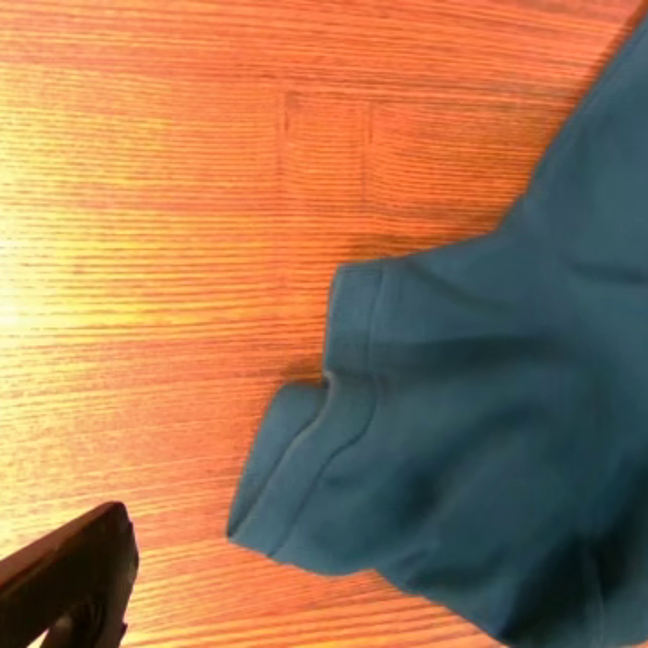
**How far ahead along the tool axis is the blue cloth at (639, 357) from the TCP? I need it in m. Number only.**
0.189

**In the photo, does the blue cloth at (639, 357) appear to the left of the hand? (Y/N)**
N

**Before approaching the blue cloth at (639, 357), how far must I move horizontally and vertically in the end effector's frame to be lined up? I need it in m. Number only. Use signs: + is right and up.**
(0.121, -0.073)

